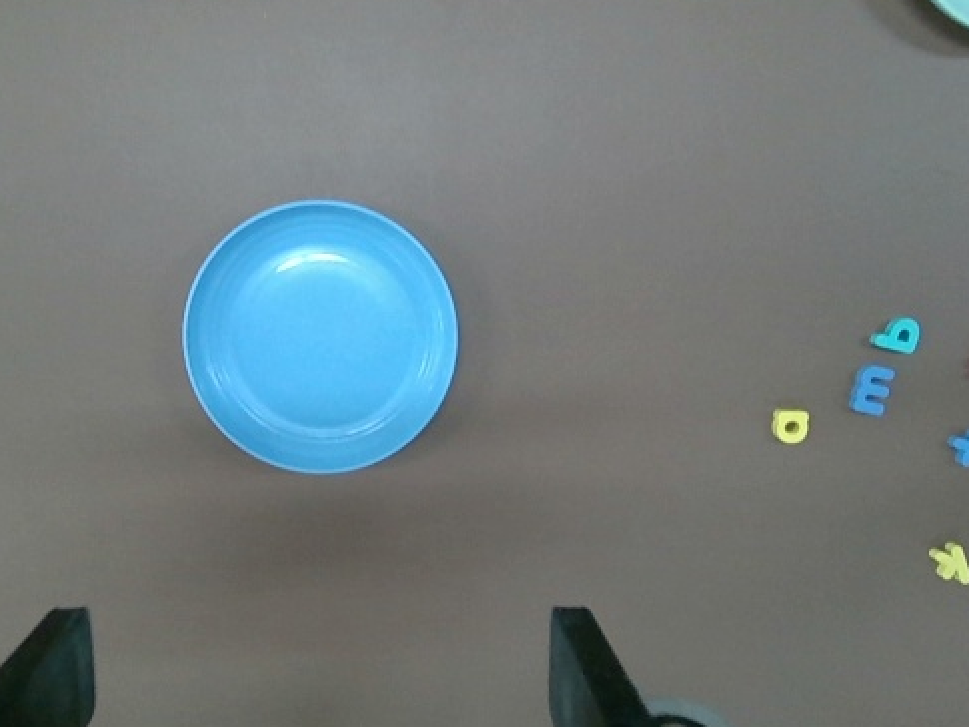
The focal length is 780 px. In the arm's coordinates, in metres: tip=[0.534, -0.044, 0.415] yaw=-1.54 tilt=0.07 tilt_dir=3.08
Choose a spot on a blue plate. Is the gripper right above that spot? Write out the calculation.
Blue plate: pixel (319, 317)
Where the gripper would land: (362, 327)
Gap right in the image ≈ -0.032 m
Gap up in the image ≈ 0.008 m
Image right, in the arm's axes = (cos(yaw), sin(yaw)) = (cos(-1.54), sin(-1.54)) = (0.031, -1.000)
Image up, in the arm's axes = (-sin(yaw), cos(yaw)) = (1.000, 0.031)
Move = gap right * image right + gap up * image up = -0.032 * (0.031, -1.000) + 0.008 * (1.000, 0.031) = (0.007, 0.032) m
New position = tip + move = (0.534, -0.044) + (0.007, 0.032) = (0.541, -0.012) m
Distance to move = sqrt(0.007^2 + 0.032^2) = 0.033 m
Lined up (within 0.02 m)? 0.033 >= 0.02, so no
